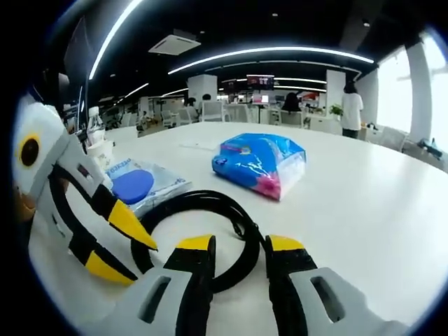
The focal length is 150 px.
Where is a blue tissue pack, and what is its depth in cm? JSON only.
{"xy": [267, 164], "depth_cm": 20.4}
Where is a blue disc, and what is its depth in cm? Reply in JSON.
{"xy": [133, 185], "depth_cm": 19.7}
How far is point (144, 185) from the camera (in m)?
0.199
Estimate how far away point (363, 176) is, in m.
0.253
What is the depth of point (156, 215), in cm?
15.2
